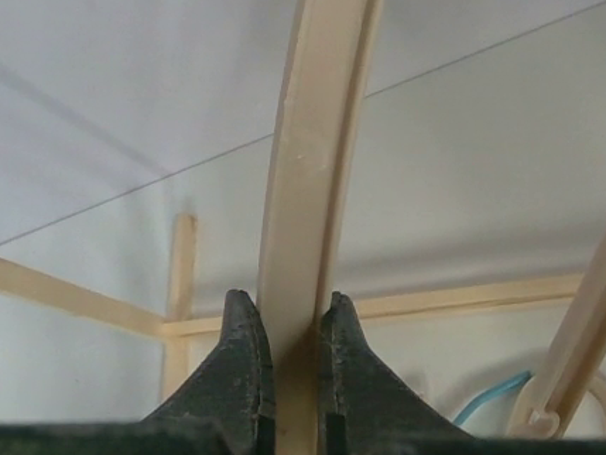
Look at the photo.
Is the spot at pixel [271, 0] nearer the camera than the spot at pixel [206, 167] is?
A: Yes B: No
A: Yes
The spot at pixel [454, 385] and the spot at pixel [105, 201]: which is further from the camera?
A: the spot at pixel [454, 385] B: the spot at pixel [105, 201]
B: the spot at pixel [105, 201]
From this vantage point, how far off is the spot at pixel [551, 48]?
A: 37.1 centimeters B: 58.0 centimeters
B: 58.0 centimeters
Give me the depth of the spot at pixel [81, 280].
A: 74.9 centimeters B: 160.7 centimeters
A: 74.9 centimeters
So how far away from us is the spot at pixel [156, 136] in this picture?
A: 66.1 centimeters B: 103.4 centimeters C: 161.8 centimeters
A: 66.1 centimeters
Compute the norm of the vector from the spot at pixel [156, 136] to the spot at pixel [105, 201].
A: 9.9 centimeters B: 6.2 centimeters C: 15.8 centimeters D: 3.8 centimeters
C: 15.8 centimeters
